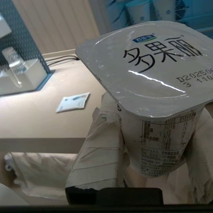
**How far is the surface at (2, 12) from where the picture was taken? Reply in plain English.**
95.3 cm from the camera.

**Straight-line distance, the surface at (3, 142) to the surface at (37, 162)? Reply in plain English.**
Just about 38.4 cm.

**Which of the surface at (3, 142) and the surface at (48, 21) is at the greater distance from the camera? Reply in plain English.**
The surface at (48, 21), I'd say.

